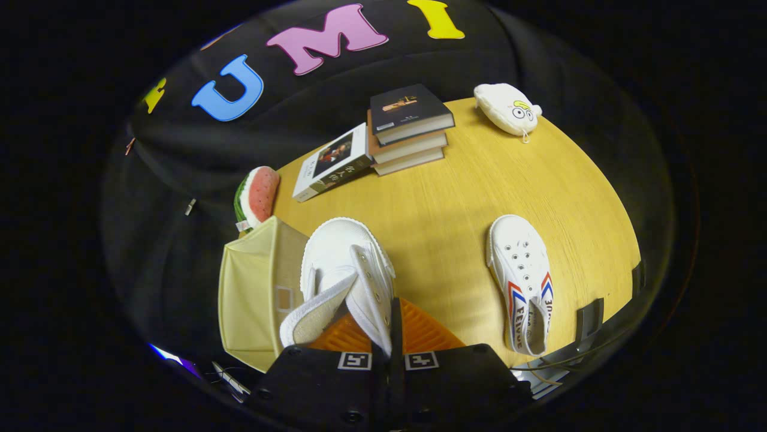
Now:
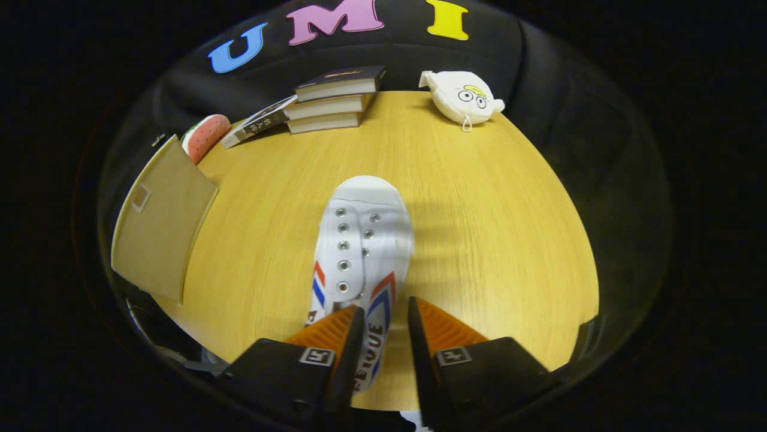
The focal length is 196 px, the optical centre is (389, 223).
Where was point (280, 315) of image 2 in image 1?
[479, 323]
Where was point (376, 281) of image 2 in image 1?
[541, 279]
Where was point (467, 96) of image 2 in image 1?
[520, 113]
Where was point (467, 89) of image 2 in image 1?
[516, 105]
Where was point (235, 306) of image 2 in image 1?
hidden
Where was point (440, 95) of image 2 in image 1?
[497, 115]
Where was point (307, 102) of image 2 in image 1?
[392, 144]
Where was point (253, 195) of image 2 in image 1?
[393, 243]
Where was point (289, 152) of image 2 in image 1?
[398, 197]
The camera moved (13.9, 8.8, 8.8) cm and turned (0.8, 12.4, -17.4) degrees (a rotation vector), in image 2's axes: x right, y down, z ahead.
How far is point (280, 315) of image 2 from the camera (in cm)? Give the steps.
Same point in image 1: (479, 323)
Lens distortion: too large to triangulate
Depth by eye ≈ 16.4 cm
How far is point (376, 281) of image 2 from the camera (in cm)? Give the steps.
Same point in image 1: (541, 279)
Lens distortion: too large to triangulate
Depth by eye ≈ 14.2 cm
